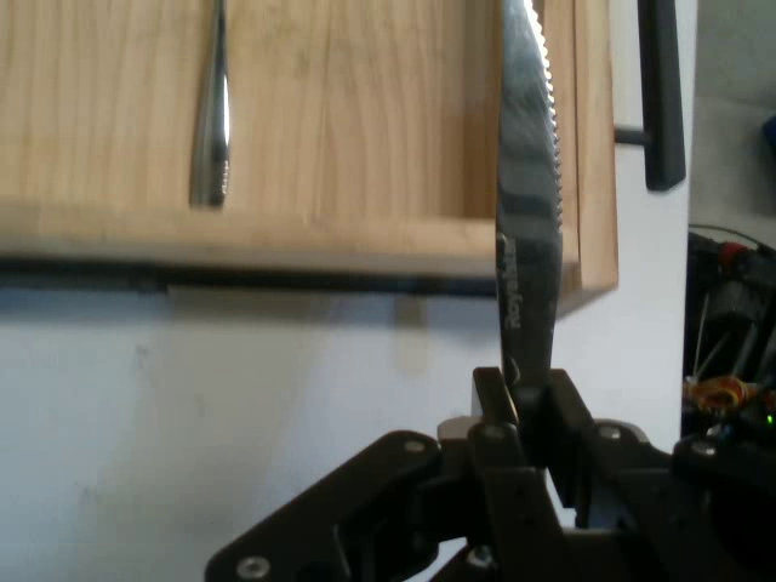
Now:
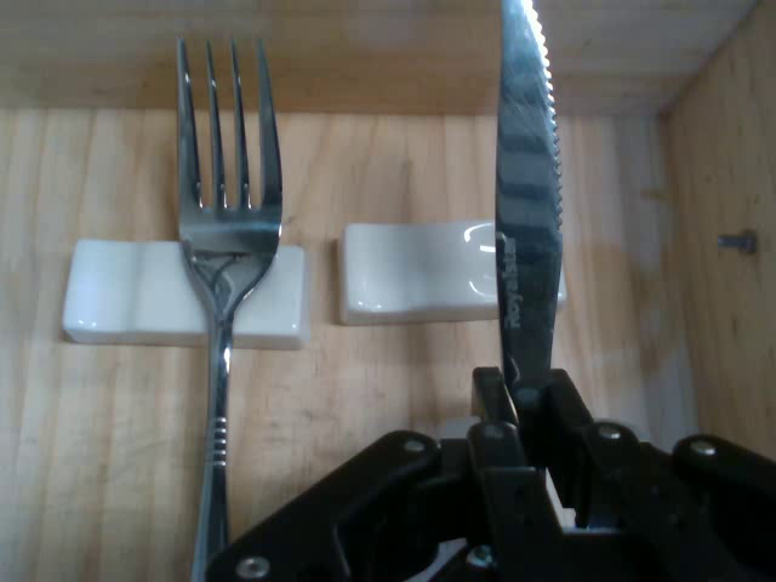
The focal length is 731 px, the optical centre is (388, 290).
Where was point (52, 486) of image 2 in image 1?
[130, 37]
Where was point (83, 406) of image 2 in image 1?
[146, 0]
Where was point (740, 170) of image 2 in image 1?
out of view
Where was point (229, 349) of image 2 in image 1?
out of view
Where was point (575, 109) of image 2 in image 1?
out of view
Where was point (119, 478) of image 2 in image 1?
[166, 36]
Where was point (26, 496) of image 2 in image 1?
[115, 41]
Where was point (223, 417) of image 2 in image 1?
[225, 2]
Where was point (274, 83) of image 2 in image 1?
out of view
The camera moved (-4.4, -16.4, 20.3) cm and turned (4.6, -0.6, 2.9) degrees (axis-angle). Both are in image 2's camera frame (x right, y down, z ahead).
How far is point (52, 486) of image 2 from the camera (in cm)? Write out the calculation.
In image 1: (130, 37)
Lens distortion: small
With the camera's turn undone = (130, 37) rotated by (-4.6, 0.6, -2.9) degrees = (134, 115)
Disparity in y = 115 - 486 = -371 px
Pixels from centre = 115 - 290 = -175 px
Depth = (focal length * move down - pixels from centre * move ahead) / disparity = (731 * (-16.4) - (-175) * 20.3) / (-371) = (-11988.4 - (-3552.5)) / (-371) = -8435.9 / (-371) = 22.7 cm
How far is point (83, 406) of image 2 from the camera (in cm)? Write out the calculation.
In image 1: (146, 0)
Lens distortion: small
With the camera's turn undone = (146, 0) rotated by (-4.6, 0.6, -2.9) degrees = (148, 79)
Disparity in y = 79 - 406 = -327 px
Pixels from centre = 79 - 290 = -211 px
Depth = (focal length * move down - pixels from centre * move ahead) / disparity = (731 * (-16.4) - (-211) * 20.3) / (-327) = (-11988.4 - (-4283.3)) / (-327) = -7705.1 / (-327) = 23.6 cm
